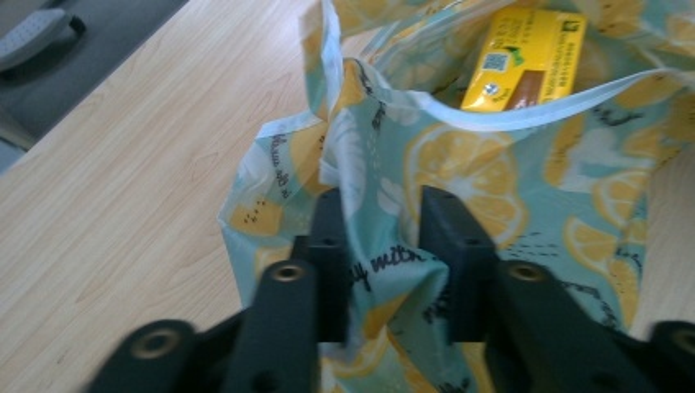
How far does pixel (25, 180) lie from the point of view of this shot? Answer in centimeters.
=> 34.1 cm or so.
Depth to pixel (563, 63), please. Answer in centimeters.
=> Pixel (563, 63) sits about 14.9 cm away.
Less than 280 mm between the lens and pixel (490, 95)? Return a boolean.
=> true
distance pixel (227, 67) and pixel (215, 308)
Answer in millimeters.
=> About 230 mm.
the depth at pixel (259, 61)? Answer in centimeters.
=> 34.4 cm, roughly.
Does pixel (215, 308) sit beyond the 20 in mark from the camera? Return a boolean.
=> false
